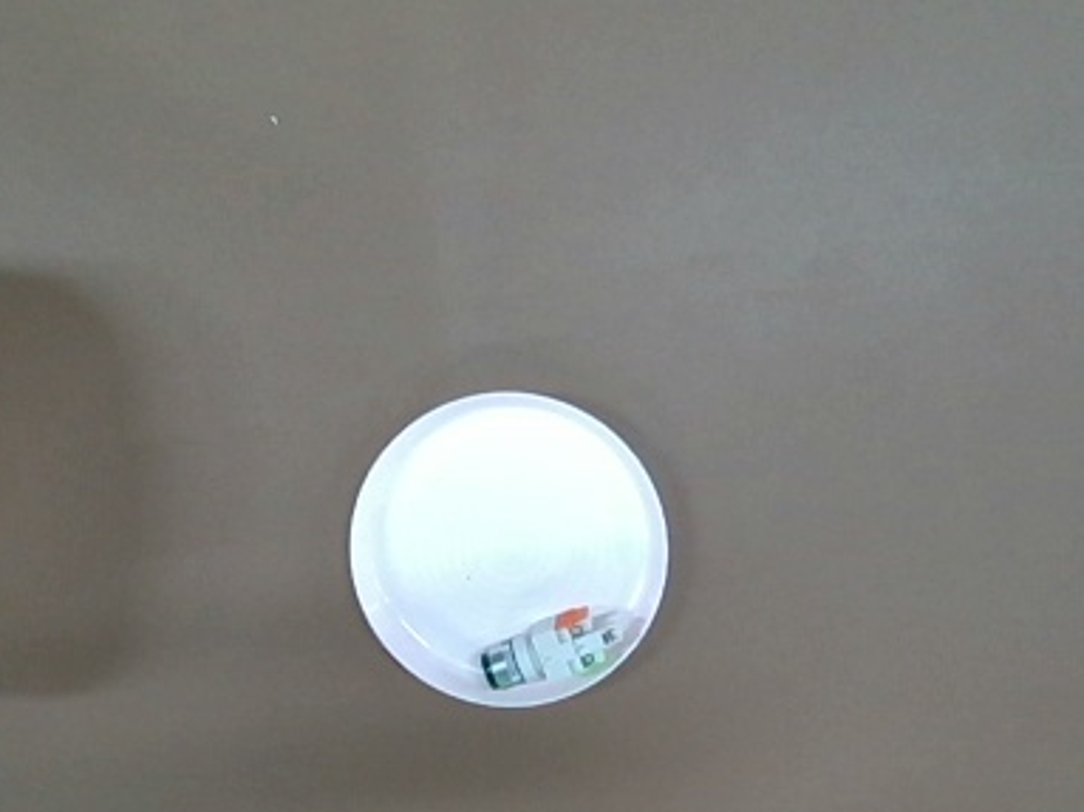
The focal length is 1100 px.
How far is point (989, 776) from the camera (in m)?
0.66
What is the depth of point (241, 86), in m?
0.62
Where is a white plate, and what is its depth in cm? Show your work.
Location: (510, 510)
Opposite edges: (352, 550), (666, 550)
Span in pixels = 666 − 352 = 314 px
Physical span ≈ 18.4 cm
Distance from the camera = focal length × physical span ÷ span in pixels = 1100 × 18.4 ÷ 314 = 64.5 cm
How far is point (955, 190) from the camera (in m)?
0.61
